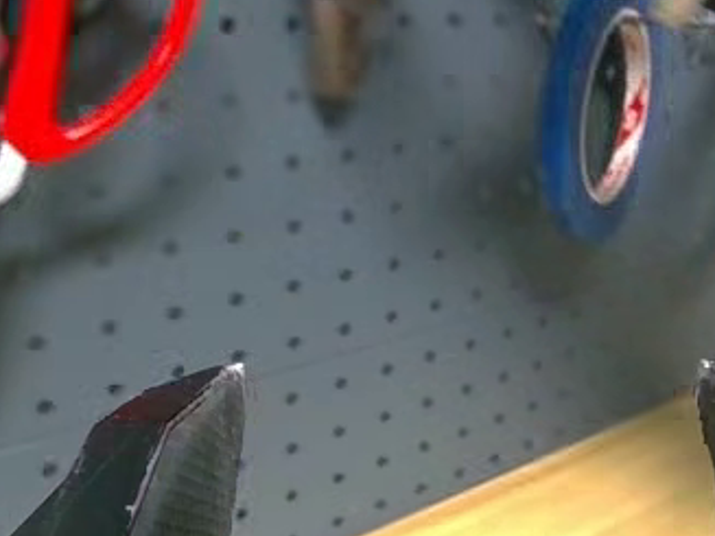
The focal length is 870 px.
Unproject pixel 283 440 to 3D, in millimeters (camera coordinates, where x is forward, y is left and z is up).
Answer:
(367, 32, -74)

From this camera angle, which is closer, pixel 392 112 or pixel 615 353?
pixel 392 112

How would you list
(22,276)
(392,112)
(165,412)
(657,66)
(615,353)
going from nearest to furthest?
1. (165,412)
2. (22,276)
3. (392,112)
4. (657,66)
5. (615,353)

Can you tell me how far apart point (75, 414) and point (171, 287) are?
0.182 feet

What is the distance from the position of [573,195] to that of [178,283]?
16.5 centimetres

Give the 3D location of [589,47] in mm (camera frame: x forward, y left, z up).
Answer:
(321, -86, 82)

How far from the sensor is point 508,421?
1.480ft

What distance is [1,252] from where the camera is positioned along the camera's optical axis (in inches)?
10.56

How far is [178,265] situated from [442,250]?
0.410 ft

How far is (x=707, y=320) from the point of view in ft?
1.734

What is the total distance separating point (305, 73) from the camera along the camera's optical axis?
0.306 m

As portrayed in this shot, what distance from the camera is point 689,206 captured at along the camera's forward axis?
475 mm

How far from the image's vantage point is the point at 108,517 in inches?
2.78

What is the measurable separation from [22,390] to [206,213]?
8.5cm

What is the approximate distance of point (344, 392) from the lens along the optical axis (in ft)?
1.241

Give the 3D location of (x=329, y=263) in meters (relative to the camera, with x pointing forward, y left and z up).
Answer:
(0.344, 0.011, 0.001)

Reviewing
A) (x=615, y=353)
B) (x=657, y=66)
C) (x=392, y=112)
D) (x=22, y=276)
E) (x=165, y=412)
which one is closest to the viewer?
(x=165, y=412)

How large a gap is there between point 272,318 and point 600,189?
154 mm

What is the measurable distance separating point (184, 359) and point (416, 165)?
4.72 inches

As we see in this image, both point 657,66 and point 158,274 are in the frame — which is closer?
point 158,274

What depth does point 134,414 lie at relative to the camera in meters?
0.086

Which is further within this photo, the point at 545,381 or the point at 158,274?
the point at 545,381

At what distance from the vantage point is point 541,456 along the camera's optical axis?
473 mm
